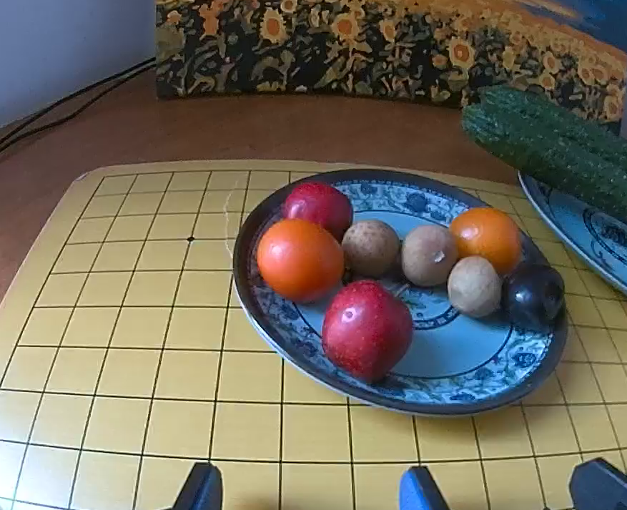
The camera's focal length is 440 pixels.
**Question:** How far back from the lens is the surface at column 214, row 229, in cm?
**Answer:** 21.9 cm

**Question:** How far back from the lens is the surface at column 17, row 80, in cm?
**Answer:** 34.6 cm

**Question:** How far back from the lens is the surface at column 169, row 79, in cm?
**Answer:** 36.3 cm

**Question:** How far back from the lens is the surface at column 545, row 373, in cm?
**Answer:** 14.6 cm

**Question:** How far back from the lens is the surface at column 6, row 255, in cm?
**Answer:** 20.7 cm

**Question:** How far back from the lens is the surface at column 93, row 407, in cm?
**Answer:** 14.0 cm

